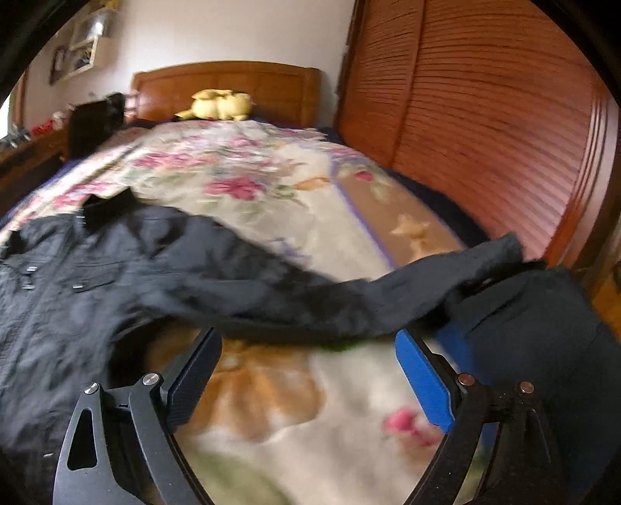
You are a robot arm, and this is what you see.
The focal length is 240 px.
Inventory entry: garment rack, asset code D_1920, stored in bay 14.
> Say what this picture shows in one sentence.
A robot gripper is held over a bed with a floral cover, where a dark jacket lies with one sleeve stretched out.
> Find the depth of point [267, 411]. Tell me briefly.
I'd say 209 mm.
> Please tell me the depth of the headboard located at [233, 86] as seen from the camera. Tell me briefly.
About 1214 mm.
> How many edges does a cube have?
A cube has 12 edges.
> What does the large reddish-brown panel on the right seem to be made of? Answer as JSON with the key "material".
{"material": "wood"}
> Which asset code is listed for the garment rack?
The asset code listed for the garment rack is D_1920.
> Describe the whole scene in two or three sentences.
The view is of a bedroom, with a bed covered in a flower-patterned spread and a dark jacket lying across it. Large wooden panels stand at the back and on the right, and a yellow soft toy rests at the far side of the bed. Two gripper fingers reach in from the bottom of the view.
